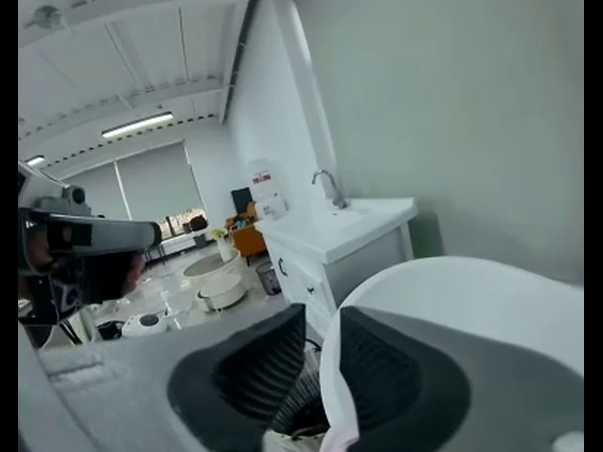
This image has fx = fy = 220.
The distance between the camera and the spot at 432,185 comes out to 0.944 m.
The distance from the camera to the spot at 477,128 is 0.647 m.
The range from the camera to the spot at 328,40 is 1.166 m.
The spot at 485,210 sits 0.744 m from the camera.
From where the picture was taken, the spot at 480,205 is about 0.756 m away.
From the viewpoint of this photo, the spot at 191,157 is 5.093 m away.
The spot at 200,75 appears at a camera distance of 2.907 m.
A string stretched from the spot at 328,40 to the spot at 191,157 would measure 4.924 m.
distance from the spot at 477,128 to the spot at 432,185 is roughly 0.348 m
